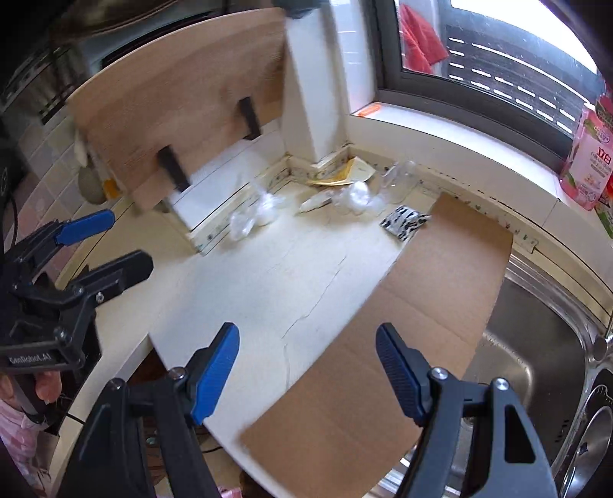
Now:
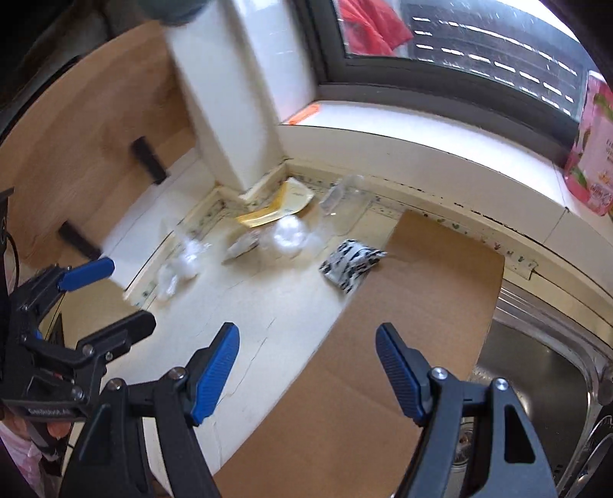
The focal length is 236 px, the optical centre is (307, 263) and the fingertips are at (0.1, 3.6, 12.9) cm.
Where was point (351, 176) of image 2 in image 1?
[404, 162]
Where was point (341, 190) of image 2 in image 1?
[395, 172]
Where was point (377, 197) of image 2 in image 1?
[421, 181]
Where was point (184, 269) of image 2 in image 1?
[259, 215]
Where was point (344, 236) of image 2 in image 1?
[398, 204]
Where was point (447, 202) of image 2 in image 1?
[472, 189]
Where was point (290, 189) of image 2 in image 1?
[356, 164]
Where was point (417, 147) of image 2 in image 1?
[453, 146]
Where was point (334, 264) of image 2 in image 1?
[393, 221]
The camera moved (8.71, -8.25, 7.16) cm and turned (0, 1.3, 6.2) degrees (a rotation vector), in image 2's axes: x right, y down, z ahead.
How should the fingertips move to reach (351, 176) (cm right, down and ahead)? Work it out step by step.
In image 1: (404, 162)
Lens distortion: too large to triangulate
Depth by eye ≈ 32.5 cm
Right of the camera ≈ 6.6 cm
Down from the camera ≈ -12.7 cm
Offset = (right, down, depth) − fingertips = (6.6, -12.7, 32.5) − (0.1, 3.6, 12.9) = (6.5, -16.3, 19.6) cm
Would closing now pinch that exact spot? no
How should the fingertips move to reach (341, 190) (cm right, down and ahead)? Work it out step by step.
In image 1: (395, 172)
Lens distortion: too large to triangulate
Depth by eye ≈ 32.9 cm
Right of the camera ≈ 5.0 cm
Down from the camera ≈ -10.5 cm
Offset = (right, down, depth) − fingertips = (5.0, -10.5, 32.9) − (0.1, 3.6, 12.9) = (4.9, -14.1, 20.0) cm
Would closing now pinch that exact spot? no
